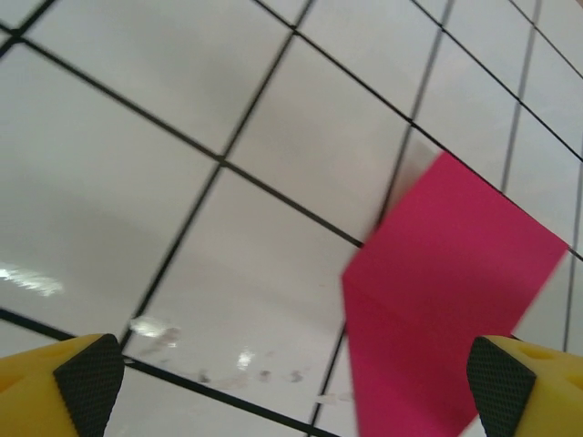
Query: Depth of the surface at <577, 257> from the viewer? Report lengths in cm. Return JSON.
Result: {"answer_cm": 31.6}
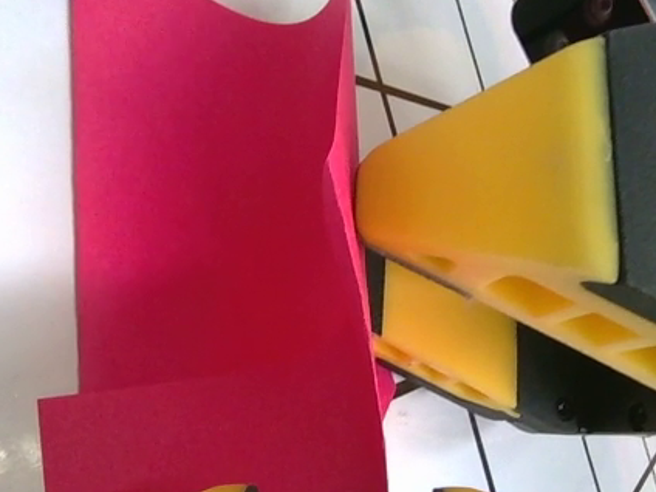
Query: Depth of the surface at <157, 406> from the viewer? Report lengths in cm. Return JSON.
Result: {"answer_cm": 10.8}
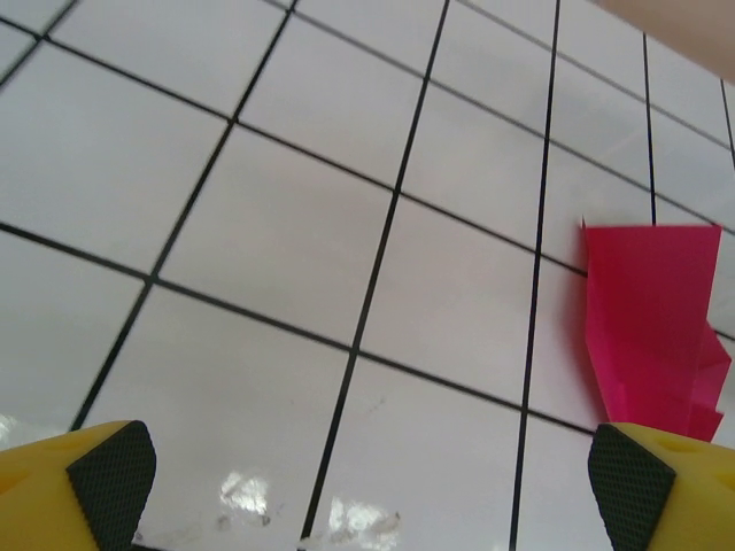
Query: Depth of the surface at <554, 229> from the viewer? Report lengths in cm. Return JSON.
Result: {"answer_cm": 30.1}
